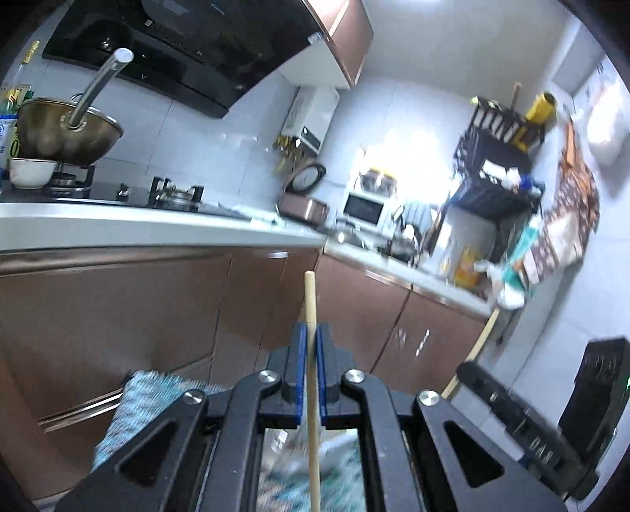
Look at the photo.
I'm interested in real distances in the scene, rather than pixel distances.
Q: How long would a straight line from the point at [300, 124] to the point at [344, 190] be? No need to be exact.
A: Approximately 57 cm.
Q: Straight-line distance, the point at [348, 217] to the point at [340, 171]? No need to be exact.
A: My estimate is 37 cm.
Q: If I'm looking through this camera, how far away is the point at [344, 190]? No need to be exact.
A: Approximately 165 cm.
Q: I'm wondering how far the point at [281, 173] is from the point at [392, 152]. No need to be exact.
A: Roughly 80 cm in a straight line.
